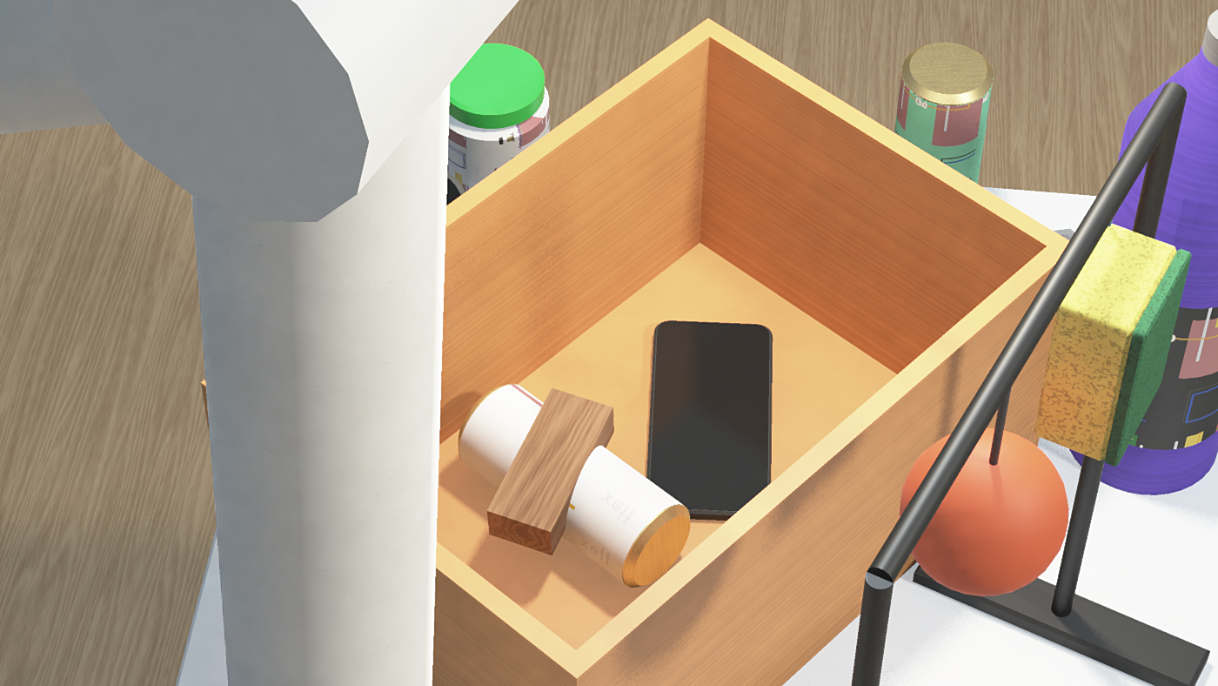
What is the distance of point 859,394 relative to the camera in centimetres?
157.9

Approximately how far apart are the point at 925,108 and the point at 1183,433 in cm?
23.9

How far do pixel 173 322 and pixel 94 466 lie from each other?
0.184 meters

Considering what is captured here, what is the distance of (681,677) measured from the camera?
1.335m

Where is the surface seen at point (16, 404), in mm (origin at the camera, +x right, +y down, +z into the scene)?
(-547, 57, 2512)

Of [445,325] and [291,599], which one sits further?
[445,325]

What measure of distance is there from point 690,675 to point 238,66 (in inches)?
27.20

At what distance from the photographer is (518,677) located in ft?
4.221

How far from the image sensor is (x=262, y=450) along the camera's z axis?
861 mm

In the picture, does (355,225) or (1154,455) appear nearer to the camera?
(355,225)

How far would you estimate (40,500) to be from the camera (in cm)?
243.6

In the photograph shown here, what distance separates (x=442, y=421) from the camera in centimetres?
154.0

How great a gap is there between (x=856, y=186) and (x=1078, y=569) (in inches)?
9.77

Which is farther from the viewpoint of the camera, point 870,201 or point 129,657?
point 129,657

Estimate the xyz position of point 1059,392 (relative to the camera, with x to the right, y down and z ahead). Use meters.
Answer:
(0.193, 0.021, 1.165)

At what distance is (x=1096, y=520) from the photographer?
1523 millimetres

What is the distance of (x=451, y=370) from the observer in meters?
1.518

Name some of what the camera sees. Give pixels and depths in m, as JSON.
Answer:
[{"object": "sponge", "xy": [1111, 344], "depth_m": 1.129}, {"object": "block", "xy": [548, 471], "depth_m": 1.471}]
